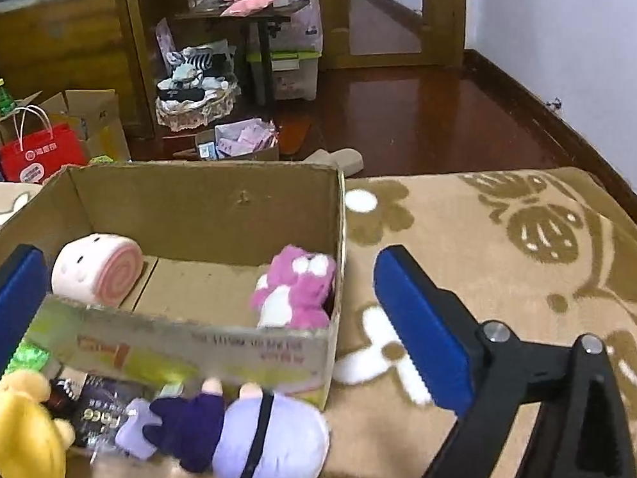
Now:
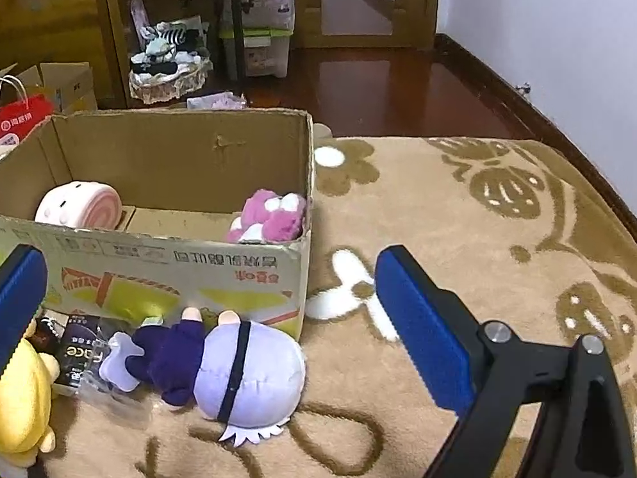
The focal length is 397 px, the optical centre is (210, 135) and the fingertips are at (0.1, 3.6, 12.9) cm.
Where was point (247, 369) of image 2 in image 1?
[268, 445]
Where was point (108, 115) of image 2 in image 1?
[127, 166]
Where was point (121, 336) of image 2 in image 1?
[139, 403]
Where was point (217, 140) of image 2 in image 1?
[242, 194]
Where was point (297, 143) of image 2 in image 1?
[327, 199]
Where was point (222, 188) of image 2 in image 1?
[247, 243]
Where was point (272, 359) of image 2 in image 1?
[294, 435]
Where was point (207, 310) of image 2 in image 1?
[228, 382]
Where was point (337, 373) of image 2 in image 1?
[362, 440]
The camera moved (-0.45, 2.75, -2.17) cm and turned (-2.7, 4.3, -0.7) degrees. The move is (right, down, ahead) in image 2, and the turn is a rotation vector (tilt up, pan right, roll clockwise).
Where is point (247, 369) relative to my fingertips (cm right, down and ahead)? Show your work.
Same point in image 1: (268, 445)
Lens distortion: too large to triangulate
Depth by eye: about 19.0 cm
Right of the camera: about 2.0 cm
Down from the camera: about 12.8 cm
From the fingertips = (right, down, depth) - fingertips = (2.0, 12.8, 19.0) - (0.1, 3.6, 12.9) = (1.9, 9.2, 6.1) cm
Is that point where the fingertips would close? no
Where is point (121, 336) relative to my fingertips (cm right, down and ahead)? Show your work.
Same point in image 1: (139, 403)
Lens distortion: too large to triangulate
Depth by eye: about 23.3 cm
Right of the camera: about -5.9 cm
Down from the camera: about 13.2 cm
From the fingertips = (right, down, depth) - fingertips = (-5.9, 13.2, 23.3) - (0.1, 3.6, 12.9) = (-6.0, 9.6, 10.4) cm
Is that point where the fingertips would close? no
